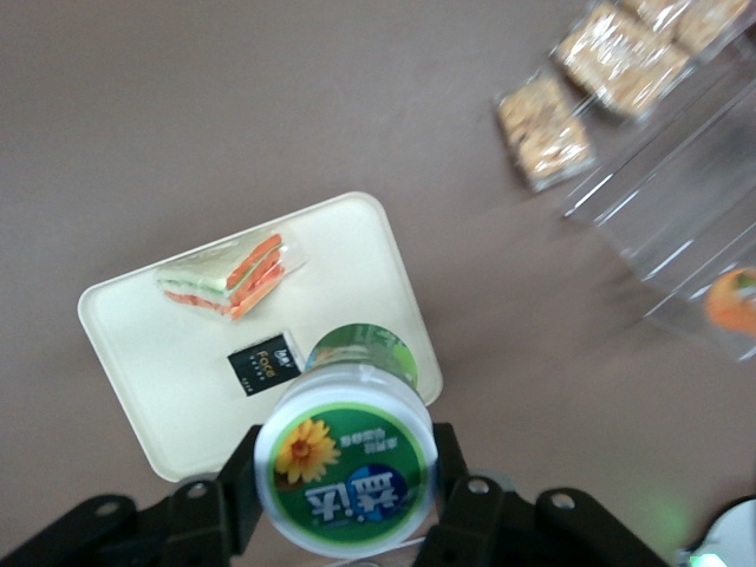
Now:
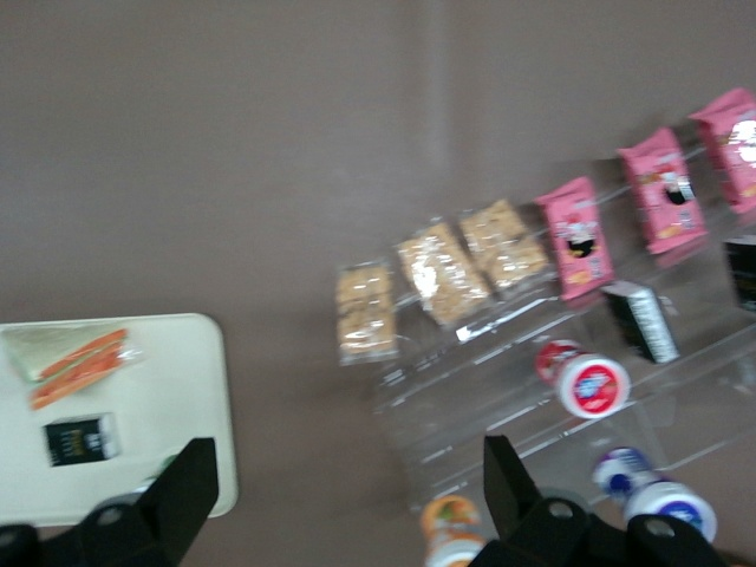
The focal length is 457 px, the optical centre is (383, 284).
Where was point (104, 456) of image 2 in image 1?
[298, 370]
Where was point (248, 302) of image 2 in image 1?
[402, 166]
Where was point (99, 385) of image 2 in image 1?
[267, 303]
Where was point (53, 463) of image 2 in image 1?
[247, 392]
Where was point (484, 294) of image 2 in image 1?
[680, 63]
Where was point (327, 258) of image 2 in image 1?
[477, 90]
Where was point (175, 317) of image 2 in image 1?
[328, 205]
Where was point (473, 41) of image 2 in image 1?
out of view
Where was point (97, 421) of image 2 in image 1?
[281, 336]
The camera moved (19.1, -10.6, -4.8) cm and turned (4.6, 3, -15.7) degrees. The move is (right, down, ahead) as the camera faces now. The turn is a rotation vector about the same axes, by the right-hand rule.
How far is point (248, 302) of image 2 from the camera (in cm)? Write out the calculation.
In image 1: (402, 166)
Lens distortion: small
Corrected for the turn = (402, 166) rotated by (-4.6, -3, 15.7) degrees = (404, 210)
Shift in x = 404 - 248 = 156 px
Pixels from centre = 404 - 383 = 21 px
Depth = (focal length · move right - pixels from centre · move ahead) / shift = (457 · 19.1 - 21 · (-4.8)) / 156 = (8728.7 - (-100.8)) / 156 = 8829.5 / 156 = 56.6 cm
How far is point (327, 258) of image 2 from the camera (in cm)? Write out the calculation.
In image 1: (477, 90)
Lens distortion: small
Corrected for the turn = (477, 90) rotated by (-4.6, -3, 15.7) degrees = (492, 161)
Shift in x = 492 - 327 = 165 px
Pixels from centre = 492 - 383 = 109 px
Depth = (focal length · move right - pixels from centre · move ahead) / shift = (457 · 19.1 - 109 · (-4.8)) / 165 = (8728.7 - (-523.2)) / 165 = 9251.9 / 165 = 56.1 cm
